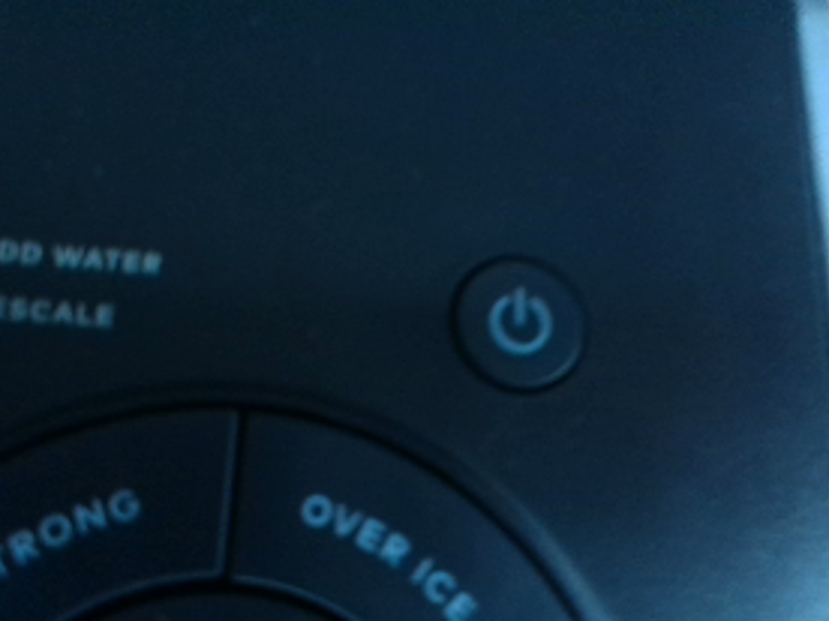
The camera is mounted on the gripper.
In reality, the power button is 1 centimetre wide.
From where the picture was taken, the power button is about 8 centimetres away.
